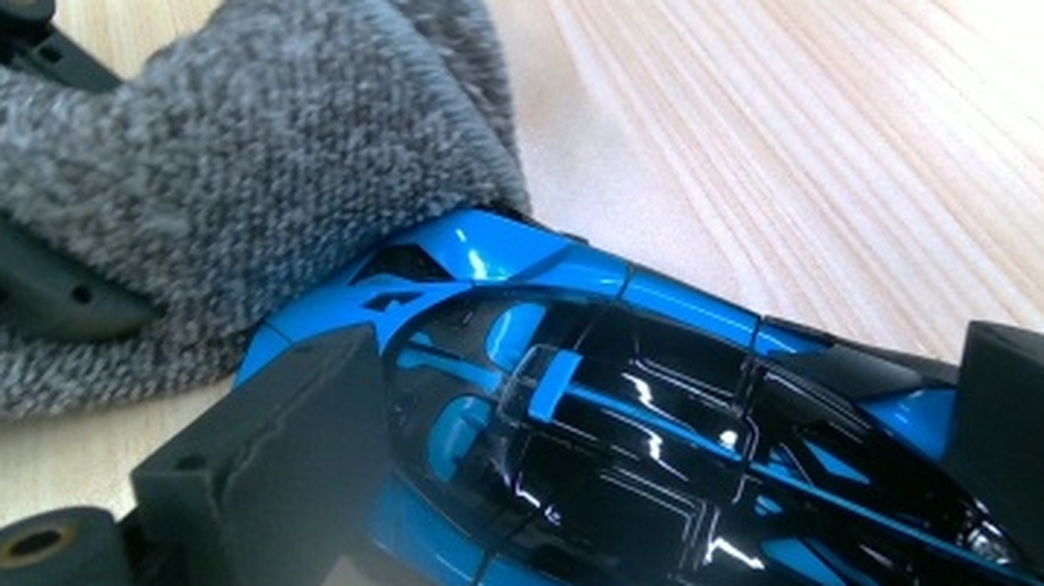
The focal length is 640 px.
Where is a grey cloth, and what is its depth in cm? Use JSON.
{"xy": [307, 129], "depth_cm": 10.5}
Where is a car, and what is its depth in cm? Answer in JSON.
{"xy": [672, 497], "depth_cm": 7.8}
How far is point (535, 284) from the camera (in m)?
0.110
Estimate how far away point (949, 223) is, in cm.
14.8
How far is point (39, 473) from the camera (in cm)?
12.0
